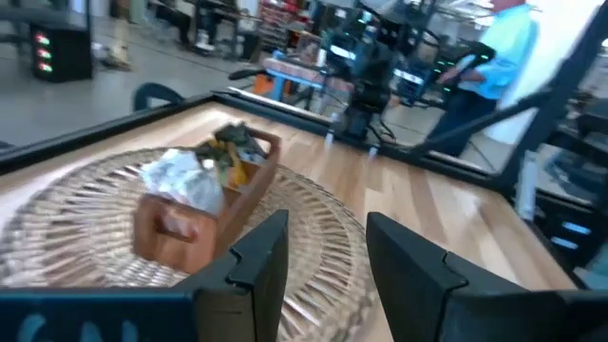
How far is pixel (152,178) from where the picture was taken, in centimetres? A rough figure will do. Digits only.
27
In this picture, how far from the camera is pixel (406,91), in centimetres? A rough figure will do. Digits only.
54
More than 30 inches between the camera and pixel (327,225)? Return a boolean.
false
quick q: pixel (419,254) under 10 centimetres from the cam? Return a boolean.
true
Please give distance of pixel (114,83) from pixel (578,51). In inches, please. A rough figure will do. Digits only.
154
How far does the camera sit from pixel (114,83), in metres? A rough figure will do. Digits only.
3.37
